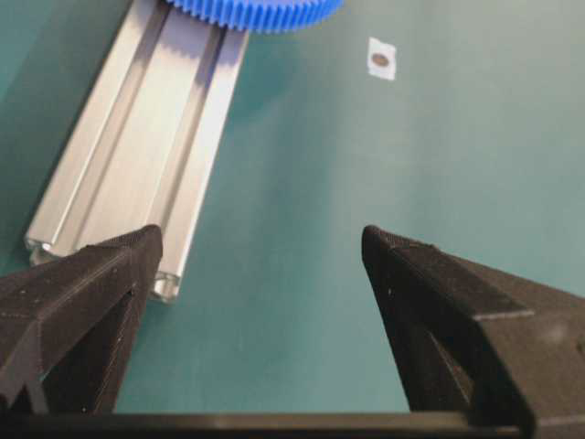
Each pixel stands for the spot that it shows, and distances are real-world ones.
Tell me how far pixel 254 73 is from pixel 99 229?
0.136 meters

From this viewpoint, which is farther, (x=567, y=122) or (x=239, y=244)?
(x=567, y=122)

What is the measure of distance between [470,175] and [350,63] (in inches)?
3.86

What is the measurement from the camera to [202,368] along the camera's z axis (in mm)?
219

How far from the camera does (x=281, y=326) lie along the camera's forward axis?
23.8 cm

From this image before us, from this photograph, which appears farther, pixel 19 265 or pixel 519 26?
pixel 519 26

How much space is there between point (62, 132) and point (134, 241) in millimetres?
144

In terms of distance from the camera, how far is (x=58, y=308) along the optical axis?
103mm

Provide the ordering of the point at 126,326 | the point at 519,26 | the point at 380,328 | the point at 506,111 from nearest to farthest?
the point at 126,326
the point at 380,328
the point at 506,111
the point at 519,26

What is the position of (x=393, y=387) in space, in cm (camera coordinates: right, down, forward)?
(4.5, 7.0, 23.5)

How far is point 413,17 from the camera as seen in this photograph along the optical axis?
0.399 meters

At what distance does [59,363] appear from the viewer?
130 millimetres

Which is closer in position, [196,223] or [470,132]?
[196,223]

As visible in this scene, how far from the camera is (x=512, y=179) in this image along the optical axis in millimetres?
330

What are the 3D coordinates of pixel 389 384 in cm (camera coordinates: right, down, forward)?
(4.4, 6.9, 23.6)

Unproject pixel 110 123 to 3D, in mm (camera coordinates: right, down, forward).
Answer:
(-78, -42, 264)

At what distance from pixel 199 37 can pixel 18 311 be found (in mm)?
241

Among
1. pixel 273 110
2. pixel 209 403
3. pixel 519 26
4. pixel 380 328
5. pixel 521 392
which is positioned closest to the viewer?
pixel 521 392

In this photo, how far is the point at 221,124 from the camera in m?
0.280

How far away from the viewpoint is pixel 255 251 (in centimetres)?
25.6

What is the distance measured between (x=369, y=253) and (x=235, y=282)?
9.9 cm

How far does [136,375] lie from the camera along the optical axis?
8.31 inches

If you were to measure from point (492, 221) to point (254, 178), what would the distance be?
128mm
